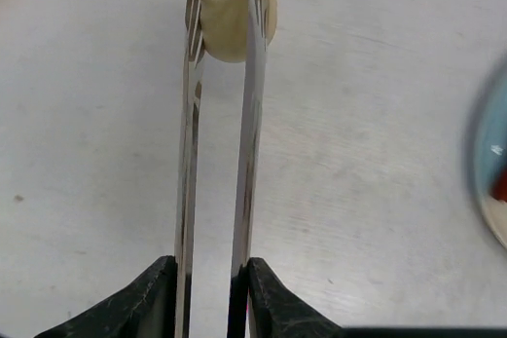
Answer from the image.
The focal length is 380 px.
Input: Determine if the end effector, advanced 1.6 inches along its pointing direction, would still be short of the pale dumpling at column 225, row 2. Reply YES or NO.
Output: YES.
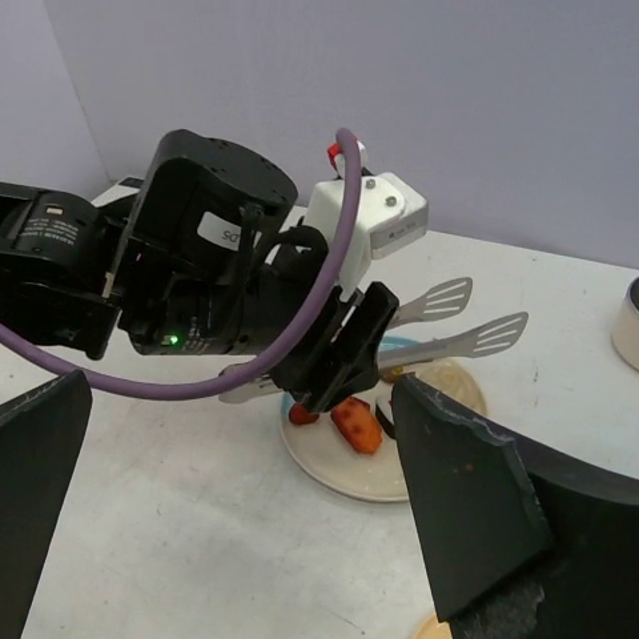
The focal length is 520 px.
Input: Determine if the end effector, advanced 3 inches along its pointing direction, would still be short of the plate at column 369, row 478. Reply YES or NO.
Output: YES.
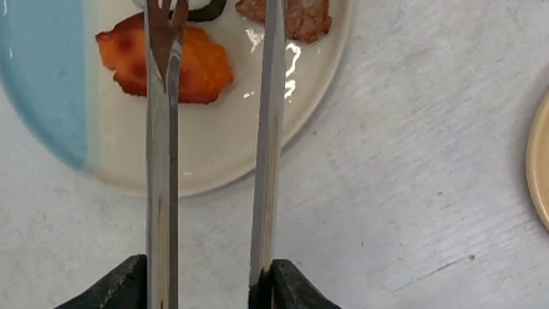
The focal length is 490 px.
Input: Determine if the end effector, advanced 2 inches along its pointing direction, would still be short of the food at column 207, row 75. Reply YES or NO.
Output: YES.
